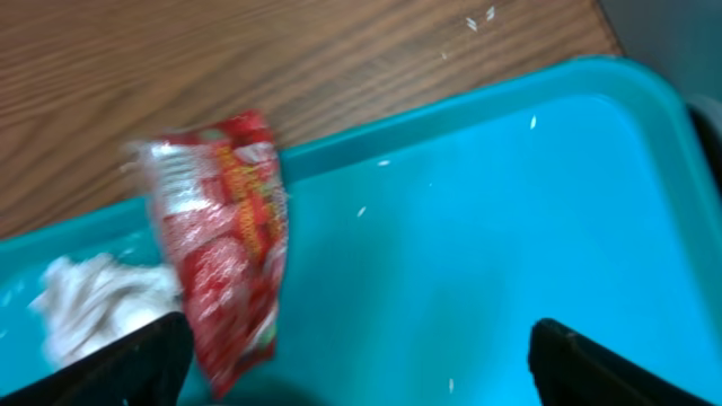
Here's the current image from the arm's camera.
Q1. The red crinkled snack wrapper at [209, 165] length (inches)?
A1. around 4.7 inches

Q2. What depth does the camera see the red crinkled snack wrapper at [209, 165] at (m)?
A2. The depth is 0.172 metres.

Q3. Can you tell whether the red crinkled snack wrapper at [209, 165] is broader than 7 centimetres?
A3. No.

